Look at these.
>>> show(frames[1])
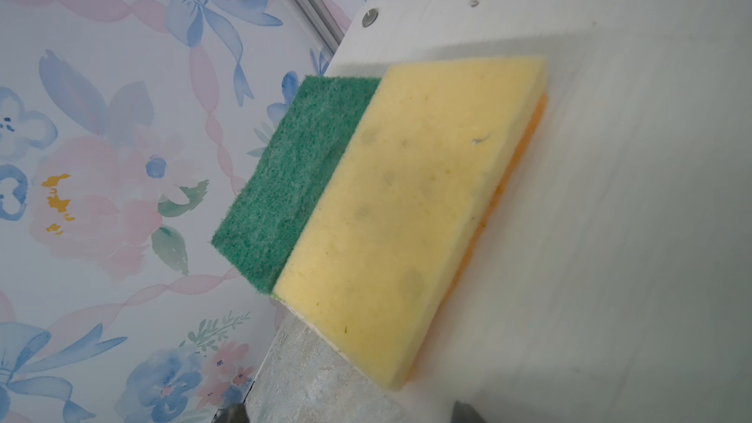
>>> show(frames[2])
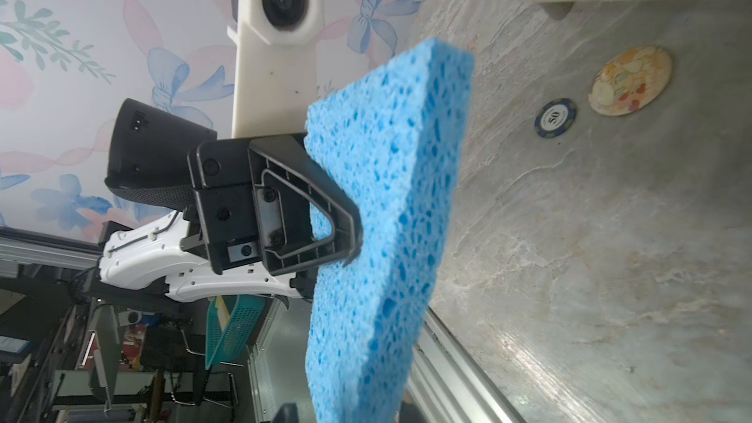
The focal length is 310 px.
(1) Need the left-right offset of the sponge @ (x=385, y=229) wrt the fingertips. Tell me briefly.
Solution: About 1.1cm to the right.
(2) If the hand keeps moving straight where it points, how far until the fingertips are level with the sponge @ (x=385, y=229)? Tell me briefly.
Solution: Roughly 1.6cm.
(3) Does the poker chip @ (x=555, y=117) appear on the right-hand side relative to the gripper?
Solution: Yes.
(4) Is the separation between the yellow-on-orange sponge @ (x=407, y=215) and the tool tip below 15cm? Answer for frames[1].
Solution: Yes.
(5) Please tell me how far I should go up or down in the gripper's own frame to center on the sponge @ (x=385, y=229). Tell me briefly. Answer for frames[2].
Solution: 5.2cm up in the tool frame.
